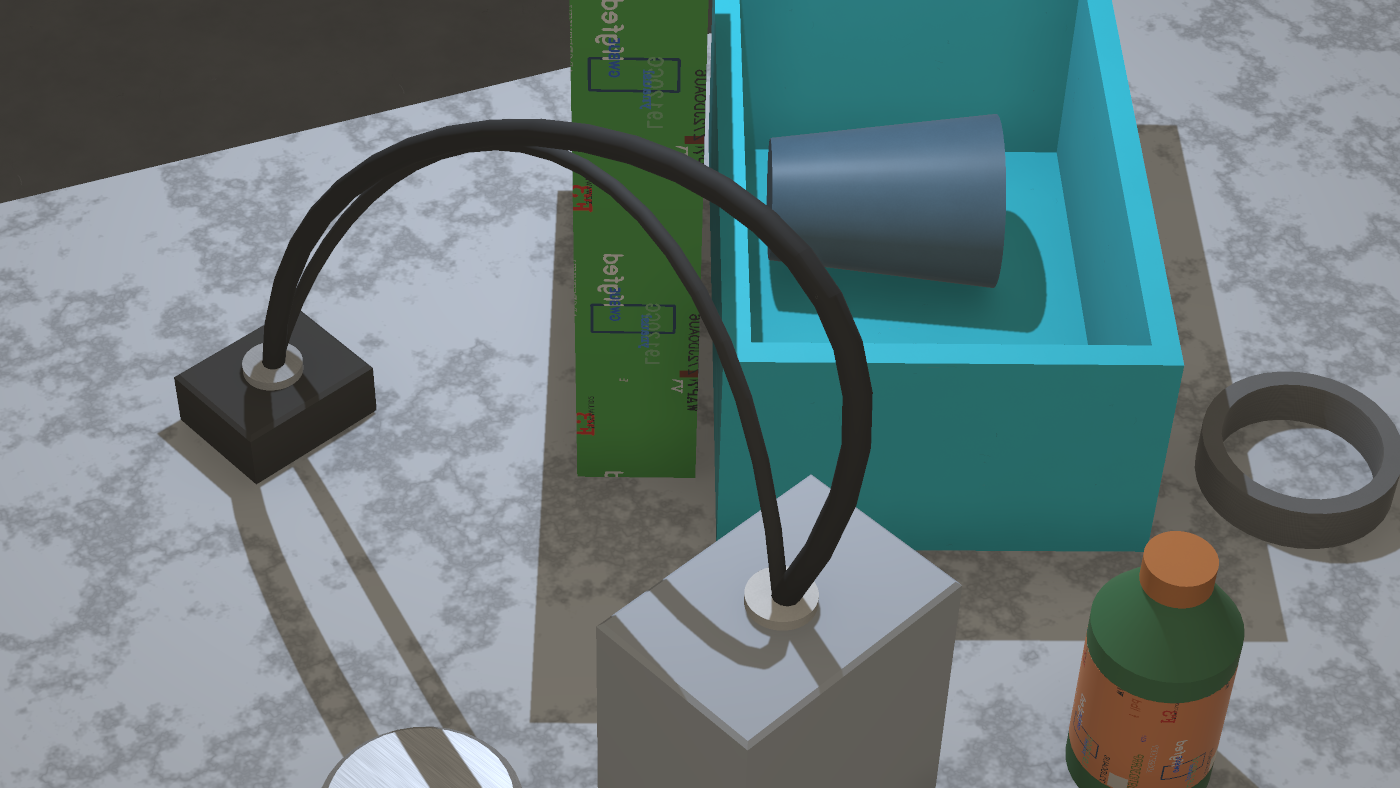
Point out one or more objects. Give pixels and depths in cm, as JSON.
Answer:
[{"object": "bottle", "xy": [1156, 672], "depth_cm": 108.8}]

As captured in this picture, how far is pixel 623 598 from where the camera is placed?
1233 mm

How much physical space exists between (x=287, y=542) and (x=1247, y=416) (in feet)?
1.522

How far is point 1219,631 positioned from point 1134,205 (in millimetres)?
243

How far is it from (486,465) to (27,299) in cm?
26.2

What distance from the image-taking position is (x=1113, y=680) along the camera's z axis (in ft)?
3.617

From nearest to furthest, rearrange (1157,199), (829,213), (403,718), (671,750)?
(671,750) → (403,718) → (829,213) → (1157,199)

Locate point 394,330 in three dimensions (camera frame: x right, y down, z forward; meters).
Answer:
(-0.153, -0.032, 1.357)

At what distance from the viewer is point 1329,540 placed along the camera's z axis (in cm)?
126.1

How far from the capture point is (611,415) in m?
1.258

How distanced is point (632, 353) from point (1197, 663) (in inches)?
11.75

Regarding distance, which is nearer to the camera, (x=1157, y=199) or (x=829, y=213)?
(x=829, y=213)

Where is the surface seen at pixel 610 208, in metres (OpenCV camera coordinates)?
(-0.039, -0.080, 1.169)

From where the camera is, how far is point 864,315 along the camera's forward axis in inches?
53.84

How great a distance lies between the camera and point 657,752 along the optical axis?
1.052 metres

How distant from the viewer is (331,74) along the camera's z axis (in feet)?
8.455

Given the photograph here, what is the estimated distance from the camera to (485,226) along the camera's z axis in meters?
1.415

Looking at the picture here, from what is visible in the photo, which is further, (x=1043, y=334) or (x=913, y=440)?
(x=1043, y=334)
